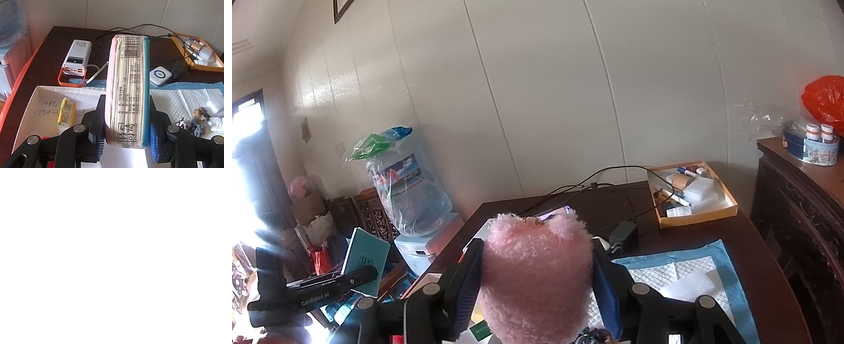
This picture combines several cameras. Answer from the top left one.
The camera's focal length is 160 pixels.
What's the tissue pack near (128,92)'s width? 1.0 inches.
